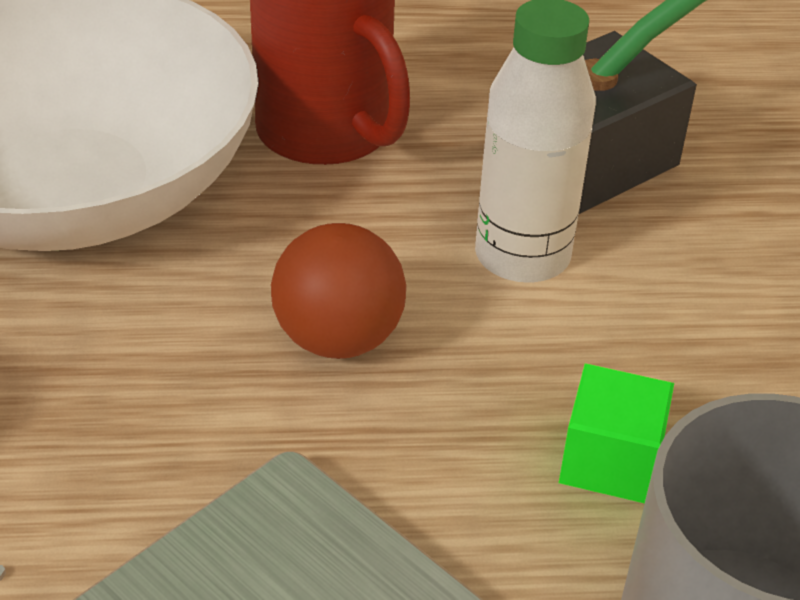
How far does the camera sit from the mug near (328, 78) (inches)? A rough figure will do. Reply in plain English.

The camera is 26 in from the mug near (328, 78).

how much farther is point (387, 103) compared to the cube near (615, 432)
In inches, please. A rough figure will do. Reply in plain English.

Roughly 7 in farther from the camera.

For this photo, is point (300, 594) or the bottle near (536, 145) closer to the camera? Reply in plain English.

That's point (300, 594).

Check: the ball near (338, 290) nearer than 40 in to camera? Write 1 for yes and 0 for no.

1

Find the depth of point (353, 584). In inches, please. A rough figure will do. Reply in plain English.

It's roughly 19 in from the lens.

